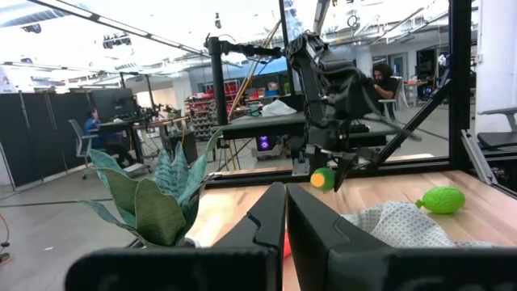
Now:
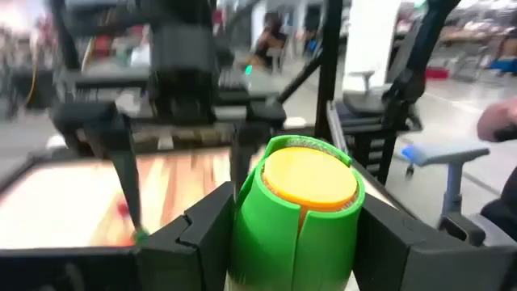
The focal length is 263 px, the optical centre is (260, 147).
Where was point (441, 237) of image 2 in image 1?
on the gripper
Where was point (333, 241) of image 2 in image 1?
moved
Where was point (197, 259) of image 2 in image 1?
on the gripper
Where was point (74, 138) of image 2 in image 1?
moved
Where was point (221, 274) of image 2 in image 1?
moved
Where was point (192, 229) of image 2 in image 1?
on the gripper
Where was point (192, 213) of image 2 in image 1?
on the gripper
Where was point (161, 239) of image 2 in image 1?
on the gripper
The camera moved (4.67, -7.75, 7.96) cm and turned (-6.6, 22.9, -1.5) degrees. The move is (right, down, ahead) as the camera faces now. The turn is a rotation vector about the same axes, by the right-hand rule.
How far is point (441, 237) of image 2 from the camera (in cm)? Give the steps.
Same point in image 1: it moves with the camera, so can't triangulate
Depth by eye: about 6.2 cm
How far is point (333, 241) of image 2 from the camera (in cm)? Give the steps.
Same point in image 1: it moved, so can't triangulate
Depth by eye: about 7.3 cm
